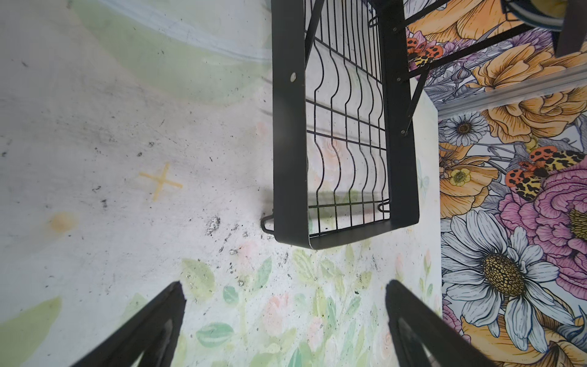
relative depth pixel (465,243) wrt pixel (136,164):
50.0 centimeters.
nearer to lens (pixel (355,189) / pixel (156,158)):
Pixel (156,158).
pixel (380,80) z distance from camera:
40.7 centimeters.
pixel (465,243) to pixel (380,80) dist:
60.6 centimeters.
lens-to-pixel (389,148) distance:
39.6 centimeters.
